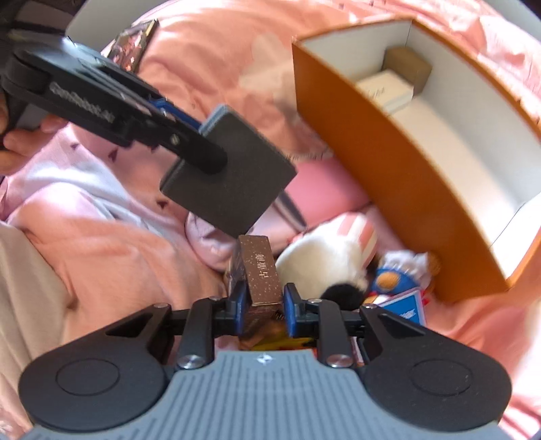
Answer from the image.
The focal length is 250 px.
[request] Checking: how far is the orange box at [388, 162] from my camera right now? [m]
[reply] 0.194
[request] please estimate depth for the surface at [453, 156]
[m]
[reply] 0.267
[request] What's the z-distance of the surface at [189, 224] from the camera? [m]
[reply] 0.229
